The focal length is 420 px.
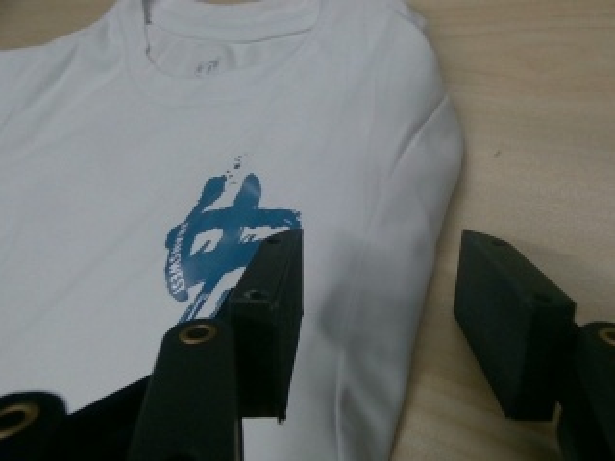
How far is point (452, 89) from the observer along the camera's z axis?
0.446 ft

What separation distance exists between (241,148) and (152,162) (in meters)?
0.051

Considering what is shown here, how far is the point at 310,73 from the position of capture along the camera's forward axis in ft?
0.559

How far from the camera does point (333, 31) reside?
0.172m

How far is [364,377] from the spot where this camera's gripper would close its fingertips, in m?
0.035

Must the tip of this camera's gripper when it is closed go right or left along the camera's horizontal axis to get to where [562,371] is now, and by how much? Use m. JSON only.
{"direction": "right", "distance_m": 0.026}

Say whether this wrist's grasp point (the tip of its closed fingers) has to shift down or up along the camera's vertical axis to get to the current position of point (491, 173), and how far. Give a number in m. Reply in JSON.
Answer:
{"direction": "up", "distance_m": 0.025}

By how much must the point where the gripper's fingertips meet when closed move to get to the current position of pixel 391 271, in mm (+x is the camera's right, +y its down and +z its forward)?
(8, 4, 14)

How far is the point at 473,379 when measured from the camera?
0.344 ft

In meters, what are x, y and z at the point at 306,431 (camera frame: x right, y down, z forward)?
(0.000, 0.059, 0.122)

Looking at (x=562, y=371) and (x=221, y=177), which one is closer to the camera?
(x=562, y=371)

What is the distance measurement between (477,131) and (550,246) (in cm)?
4.3

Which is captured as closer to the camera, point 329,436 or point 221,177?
point 329,436

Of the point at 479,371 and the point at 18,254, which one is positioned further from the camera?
the point at 18,254

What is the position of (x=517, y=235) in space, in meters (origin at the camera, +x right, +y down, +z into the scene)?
(0.058, 0.001, 0.111)

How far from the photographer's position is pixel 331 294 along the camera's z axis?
0.435ft

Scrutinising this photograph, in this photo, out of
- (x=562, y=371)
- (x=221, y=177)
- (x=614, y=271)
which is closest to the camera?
(x=562, y=371)

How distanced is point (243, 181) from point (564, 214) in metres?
0.113

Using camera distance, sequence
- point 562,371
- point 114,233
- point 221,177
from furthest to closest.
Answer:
point 114,233 > point 221,177 > point 562,371

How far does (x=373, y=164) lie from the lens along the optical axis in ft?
0.463

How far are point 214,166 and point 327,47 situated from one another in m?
0.068

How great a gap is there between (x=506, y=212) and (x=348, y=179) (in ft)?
0.173

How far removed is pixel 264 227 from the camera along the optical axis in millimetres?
154

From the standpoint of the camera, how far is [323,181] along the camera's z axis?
14.9 centimetres

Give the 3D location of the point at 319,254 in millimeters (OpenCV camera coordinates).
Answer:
(4, 8, 139)

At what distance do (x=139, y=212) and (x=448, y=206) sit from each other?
0.446ft

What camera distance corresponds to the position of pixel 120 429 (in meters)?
0.066
